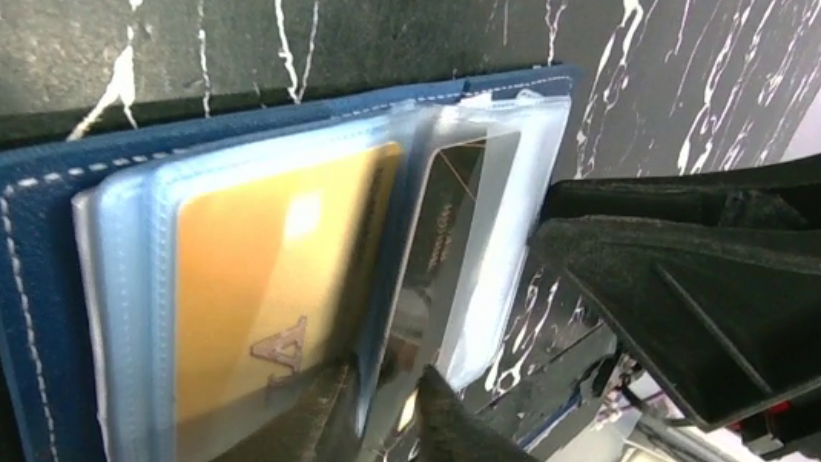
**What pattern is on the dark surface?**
It has white, marble-like veins.

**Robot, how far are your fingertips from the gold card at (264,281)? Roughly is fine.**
The straight-line distance between the gripper tips and the gold card at (264,281) is 5 centimetres.

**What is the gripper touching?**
It appears to be touching the clear plastic sleeves of a blue card holder.

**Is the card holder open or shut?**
Open

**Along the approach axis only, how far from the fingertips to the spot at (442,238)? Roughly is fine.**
The gripper's remaining advance to be level with the spot at (442,238) is 2 centimetres.

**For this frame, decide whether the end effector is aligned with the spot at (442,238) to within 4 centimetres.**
yep

